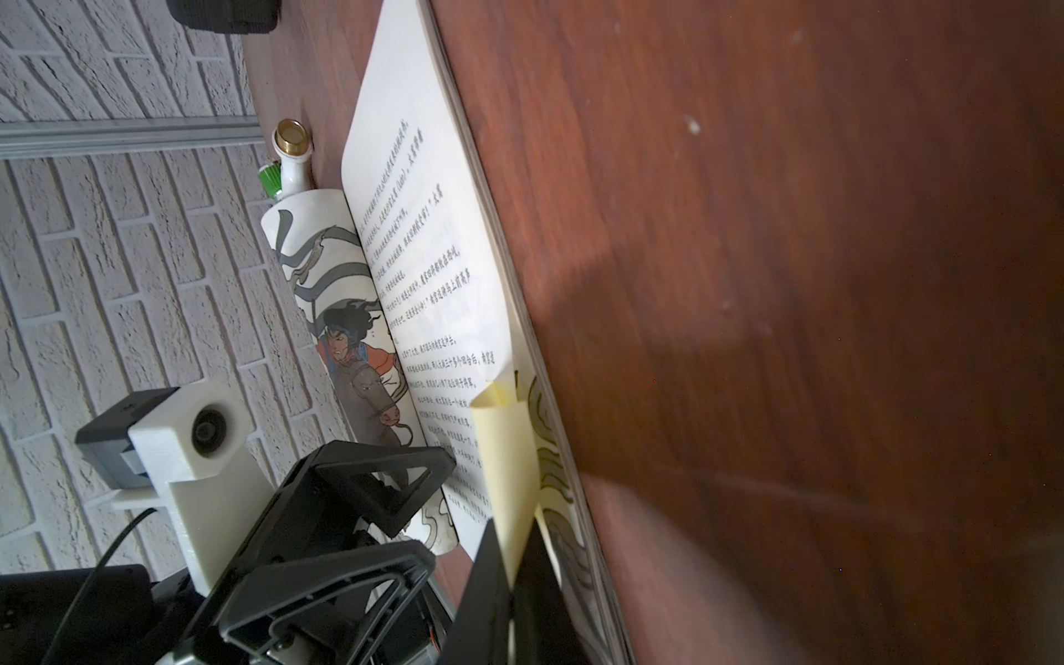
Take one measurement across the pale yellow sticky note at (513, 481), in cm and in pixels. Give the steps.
Real span ~ 1.2 cm
Opposite edges: (487, 487), (539, 476)
Apparent span = sqrt((539 - 487)**2 + (487 - 476)**2) = 53 px
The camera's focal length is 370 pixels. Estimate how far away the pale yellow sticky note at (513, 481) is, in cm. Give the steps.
Depth = focal length * real span / apparent span = 370 * 1.2 / 53 = 8.4 cm
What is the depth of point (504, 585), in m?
0.071
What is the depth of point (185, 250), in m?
0.663
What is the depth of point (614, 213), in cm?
7.0
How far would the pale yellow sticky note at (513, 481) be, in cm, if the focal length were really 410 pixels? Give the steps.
Depth = focal length * real span / apparent span = 410 * 1.2 / 53 = 9.3 cm
